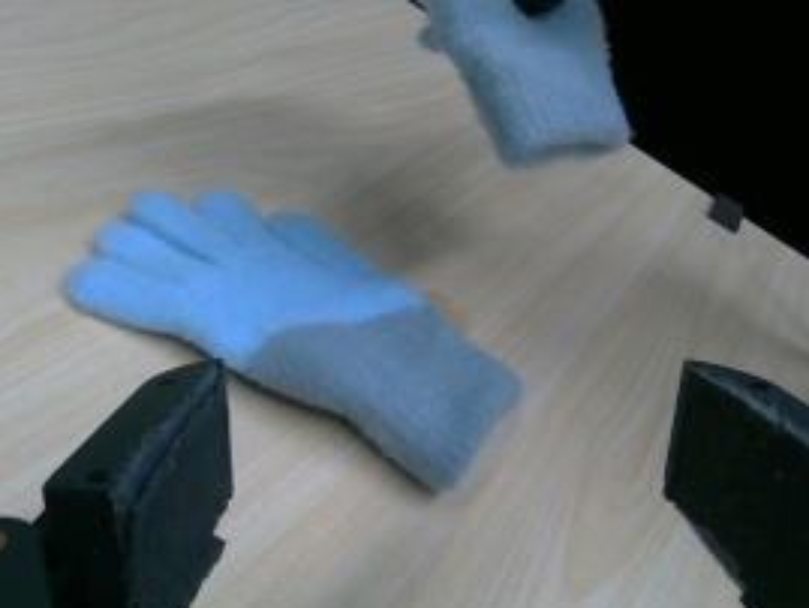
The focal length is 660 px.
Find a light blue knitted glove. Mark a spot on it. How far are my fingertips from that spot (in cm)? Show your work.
Where the fingertips would meet: pixel (449, 404), depth ~ 11.4 cm
Light blue knitted glove: pixel (236, 281), depth ~ 19.7 cm
Ahead = object depth - fingertip depth = 19.7 - 11.4 = 8.3 cm
Right of the fingertips ~ -5.7 cm
Down from the fingertips ~ -3.2 cm
Straight-line distance = sqrt(ahead**2 + right**2 + down**2) = sqrt(8.3**2 + (-5.7)**2 + (-3.2)**2) = 10.6 cm
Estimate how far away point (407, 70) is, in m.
0.388
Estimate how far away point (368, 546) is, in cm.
16.3
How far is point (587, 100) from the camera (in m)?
0.180
